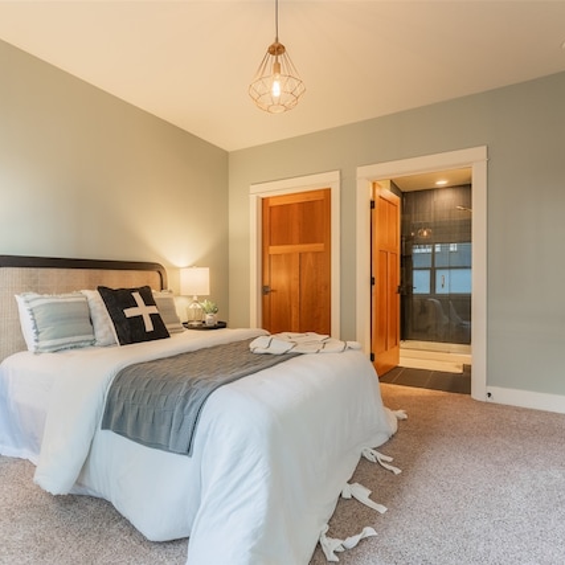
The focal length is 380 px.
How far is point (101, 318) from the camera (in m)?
2.633
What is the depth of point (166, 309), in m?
3.145
